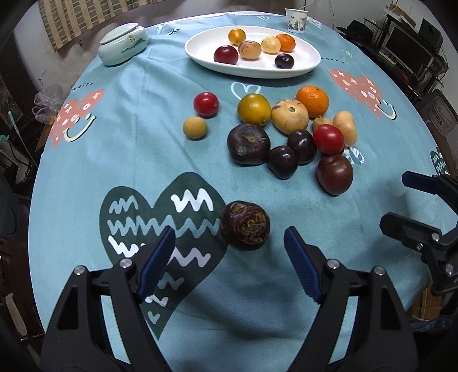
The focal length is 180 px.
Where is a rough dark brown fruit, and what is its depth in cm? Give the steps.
Pixel: (248, 142)
Opposite edges: (227, 144), (270, 144)
Span in the image = 270 - 227 = 43 px
True span ≈ 4.3 cm
Depth = focal length * true span / span in the image = 180 * 4.3 / 43 = 18.0 cm
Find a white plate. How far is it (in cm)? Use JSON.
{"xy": [201, 47], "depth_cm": 27.0}
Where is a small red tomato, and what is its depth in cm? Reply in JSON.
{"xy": [205, 102], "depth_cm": 18.7}
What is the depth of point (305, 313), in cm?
11.3
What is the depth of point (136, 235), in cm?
14.5
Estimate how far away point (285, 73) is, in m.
0.202
